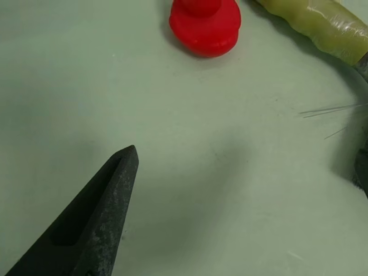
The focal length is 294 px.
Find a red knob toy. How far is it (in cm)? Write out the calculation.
Location: (205, 24)
Edge pixels: (171, 29), (239, 29)
Size in the image = 239 − 171 = 68 px
Physical size ≈ 4.4 cm
Distance from the camera = focal length × physical size ÷ size in the image = 294 × 4.4 ÷ 68 = 19.0 cm
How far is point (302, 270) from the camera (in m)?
0.20
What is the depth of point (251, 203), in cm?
19.7
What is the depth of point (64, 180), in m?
0.18
